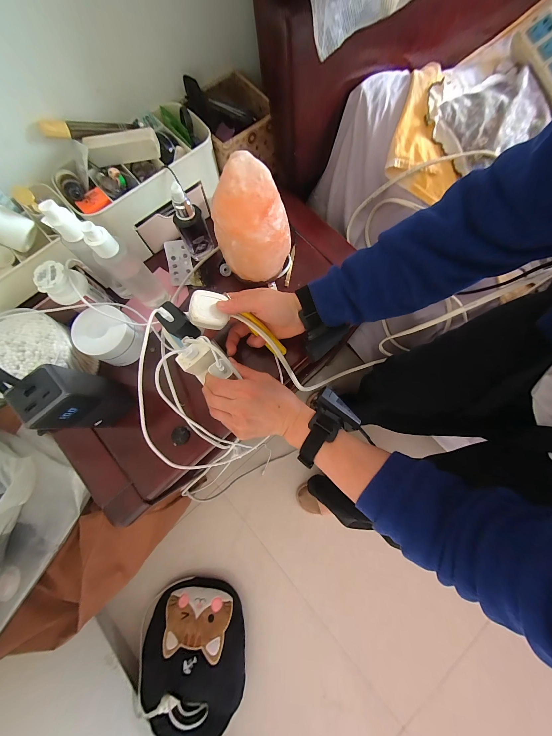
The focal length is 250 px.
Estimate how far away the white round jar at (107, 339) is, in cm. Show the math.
Endpoints: (73, 321), (142, 346)
True size ~ 10.9 cm
Size in pixels = sqrt((142 - 73)**2 + (346 - 321)**2) = 73 px
Depth = focal length * true size / size in pixels = 250 * 10.9 / 73 = 37.3 cm
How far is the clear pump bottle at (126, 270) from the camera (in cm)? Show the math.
Endpoints: (82, 223), (166, 301)
True size ~ 16.1 cm
Size in pixels = sqrt((166 - 82)**2 + (301 - 223)**2) = 115 px
Depth = focal length * true size / size in pixels = 250 * 16.1 / 115 = 35.0 cm
